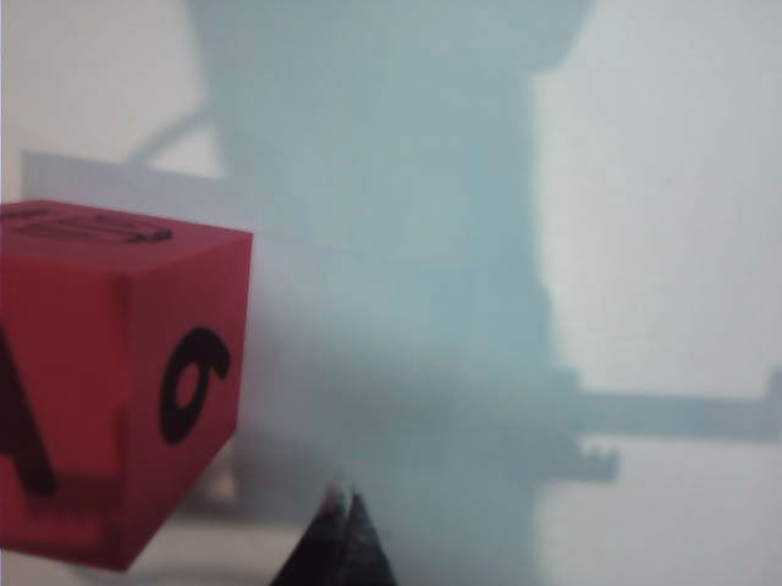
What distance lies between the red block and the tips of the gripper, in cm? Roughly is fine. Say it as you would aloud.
five centimetres
